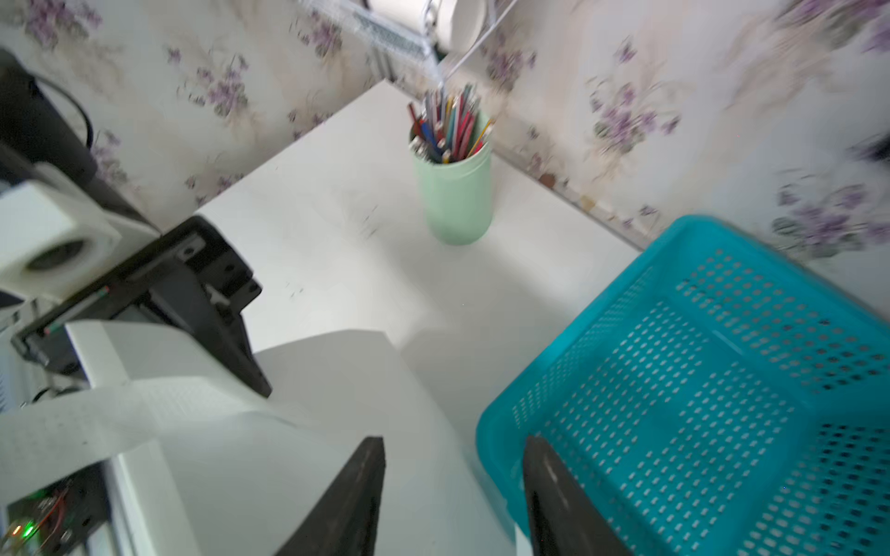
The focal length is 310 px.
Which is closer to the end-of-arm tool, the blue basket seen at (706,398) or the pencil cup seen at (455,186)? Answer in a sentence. The fingertips lie closer to one of the blue basket seen at (706,398) and the pencil cup seen at (455,186): the pencil cup.
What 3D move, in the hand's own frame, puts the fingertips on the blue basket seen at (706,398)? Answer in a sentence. Move 0.298 m to the right, 0.193 m down and 0.205 m forward.
